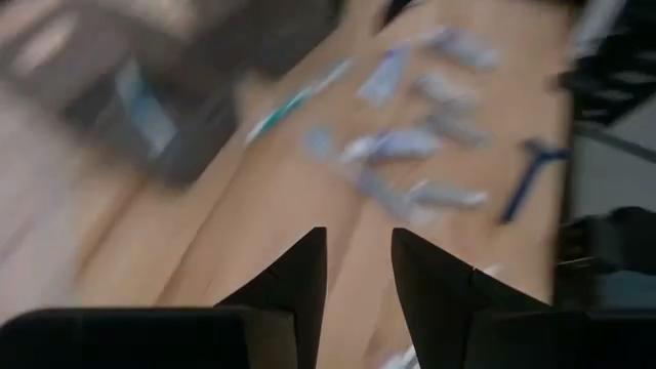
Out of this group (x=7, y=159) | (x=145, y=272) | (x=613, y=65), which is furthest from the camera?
(x=613, y=65)

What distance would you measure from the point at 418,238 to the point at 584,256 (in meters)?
0.283

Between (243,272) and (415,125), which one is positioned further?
(415,125)

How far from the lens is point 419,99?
418mm

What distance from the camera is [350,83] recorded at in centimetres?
41.9

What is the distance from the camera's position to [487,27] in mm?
496

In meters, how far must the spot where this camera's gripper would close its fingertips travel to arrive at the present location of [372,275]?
0.217

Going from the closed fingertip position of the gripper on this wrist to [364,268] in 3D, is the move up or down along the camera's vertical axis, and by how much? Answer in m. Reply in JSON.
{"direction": "down", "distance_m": 0.058}

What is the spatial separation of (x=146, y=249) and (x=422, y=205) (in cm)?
27.5

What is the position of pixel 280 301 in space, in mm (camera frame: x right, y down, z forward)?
(-9, 21, 62)

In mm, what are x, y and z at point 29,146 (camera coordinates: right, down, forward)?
(-311, -43, 339)

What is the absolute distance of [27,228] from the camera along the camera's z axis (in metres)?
0.303

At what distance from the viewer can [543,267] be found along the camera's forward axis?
1.100 feet

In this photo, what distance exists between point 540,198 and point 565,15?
35.7 cm

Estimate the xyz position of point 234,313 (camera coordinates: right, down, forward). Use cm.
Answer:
(-1.1, 1.4, 3.7)

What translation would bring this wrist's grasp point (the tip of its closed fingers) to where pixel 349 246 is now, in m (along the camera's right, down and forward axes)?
(0.008, 0.038, 0.216)

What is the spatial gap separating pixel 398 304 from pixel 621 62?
575 millimetres

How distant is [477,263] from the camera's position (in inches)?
12.99

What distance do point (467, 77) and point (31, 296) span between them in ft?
1.728

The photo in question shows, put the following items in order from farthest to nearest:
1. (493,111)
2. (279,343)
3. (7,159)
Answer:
1. (493,111)
2. (7,159)
3. (279,343)

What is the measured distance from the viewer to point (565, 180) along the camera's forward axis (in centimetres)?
38.6

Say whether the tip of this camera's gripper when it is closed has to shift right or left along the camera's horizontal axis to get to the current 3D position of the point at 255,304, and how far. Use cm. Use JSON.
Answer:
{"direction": "left", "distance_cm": 2.4}

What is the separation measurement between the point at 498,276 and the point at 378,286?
12.2 centimetres

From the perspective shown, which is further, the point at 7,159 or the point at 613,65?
the point at 613,65

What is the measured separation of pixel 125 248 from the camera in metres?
0.304

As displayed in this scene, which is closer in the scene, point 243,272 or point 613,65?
point 243,272

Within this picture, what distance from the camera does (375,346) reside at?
0.944 feet
